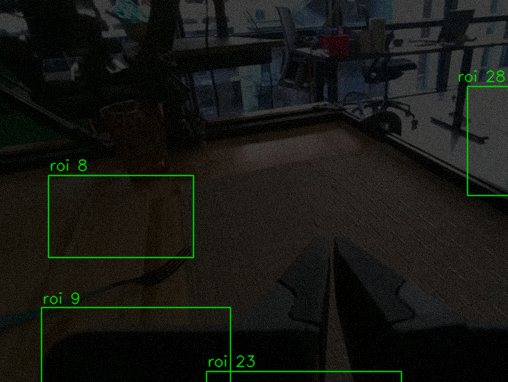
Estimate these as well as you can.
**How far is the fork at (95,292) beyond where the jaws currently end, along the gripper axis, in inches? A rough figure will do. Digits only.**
7

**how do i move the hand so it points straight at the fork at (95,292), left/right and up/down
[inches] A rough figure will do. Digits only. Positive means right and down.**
-8, 6

